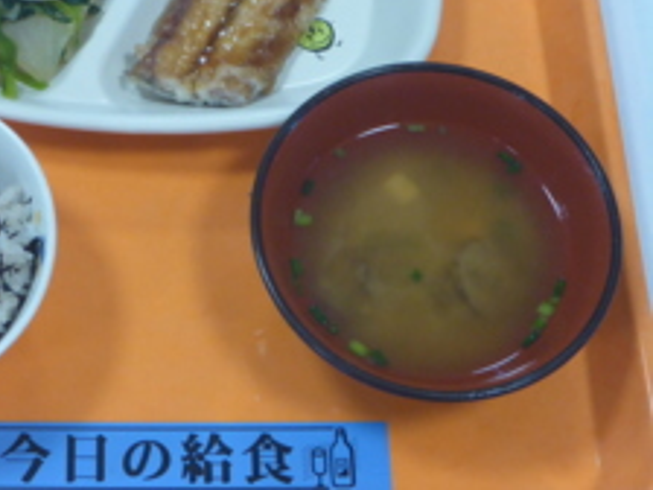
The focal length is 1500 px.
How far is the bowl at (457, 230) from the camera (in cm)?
49.5
